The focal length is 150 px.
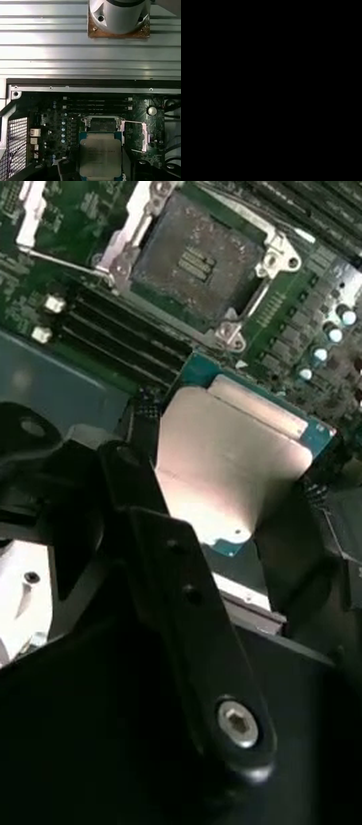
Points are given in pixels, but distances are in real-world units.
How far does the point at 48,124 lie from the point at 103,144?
0.23 m

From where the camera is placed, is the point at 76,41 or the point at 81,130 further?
the point at 76,41

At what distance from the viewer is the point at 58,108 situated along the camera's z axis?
0.35 m

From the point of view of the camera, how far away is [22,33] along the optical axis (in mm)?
397

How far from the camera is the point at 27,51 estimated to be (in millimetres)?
391

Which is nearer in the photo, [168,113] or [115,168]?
[115,168]

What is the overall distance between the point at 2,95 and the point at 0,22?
29.6 cm

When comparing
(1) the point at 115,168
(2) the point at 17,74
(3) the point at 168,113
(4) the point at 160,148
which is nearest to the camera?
(1) the point at 115,168

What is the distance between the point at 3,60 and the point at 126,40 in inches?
12.79

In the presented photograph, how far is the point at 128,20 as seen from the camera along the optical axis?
12.79 inches

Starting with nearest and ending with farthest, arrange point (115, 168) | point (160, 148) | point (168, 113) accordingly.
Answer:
point (115, 168)
point (160, 148)
point (168, 113)

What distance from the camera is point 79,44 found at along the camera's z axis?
389 mm

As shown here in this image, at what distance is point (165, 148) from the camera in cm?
33.7

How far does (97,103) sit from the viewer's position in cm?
35.1

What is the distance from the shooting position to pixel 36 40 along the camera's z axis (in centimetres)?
39.3

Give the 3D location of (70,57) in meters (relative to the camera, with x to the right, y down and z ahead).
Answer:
(-0.052, -0.085, 0.387)

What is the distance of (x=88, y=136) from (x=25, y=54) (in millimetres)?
323

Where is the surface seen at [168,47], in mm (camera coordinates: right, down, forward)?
(201, -111, 381)

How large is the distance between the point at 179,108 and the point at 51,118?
0.31 m

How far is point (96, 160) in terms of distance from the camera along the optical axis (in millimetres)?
150

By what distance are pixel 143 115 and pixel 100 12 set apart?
0.26m

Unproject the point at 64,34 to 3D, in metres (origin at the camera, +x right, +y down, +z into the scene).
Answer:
(-0.067, -0.146, 0.393)

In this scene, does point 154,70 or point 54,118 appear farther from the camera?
point 154,70
